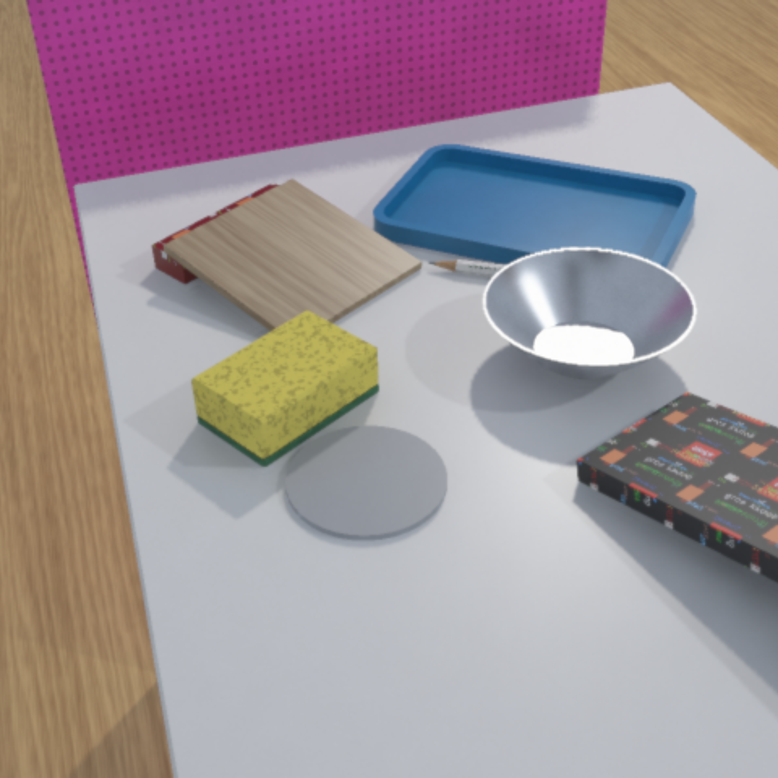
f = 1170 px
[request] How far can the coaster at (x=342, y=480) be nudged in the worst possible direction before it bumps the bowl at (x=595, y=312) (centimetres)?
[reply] 8.0
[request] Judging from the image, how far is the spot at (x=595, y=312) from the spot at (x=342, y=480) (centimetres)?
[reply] 22.5
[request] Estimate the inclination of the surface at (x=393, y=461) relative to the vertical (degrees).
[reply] 90
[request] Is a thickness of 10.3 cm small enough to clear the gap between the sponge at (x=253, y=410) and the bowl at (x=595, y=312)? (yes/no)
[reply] No
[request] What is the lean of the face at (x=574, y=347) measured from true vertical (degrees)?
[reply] 90
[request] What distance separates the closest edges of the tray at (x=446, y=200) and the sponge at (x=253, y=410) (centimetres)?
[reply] 14.6
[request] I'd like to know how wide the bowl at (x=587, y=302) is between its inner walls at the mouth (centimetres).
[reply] 12.5
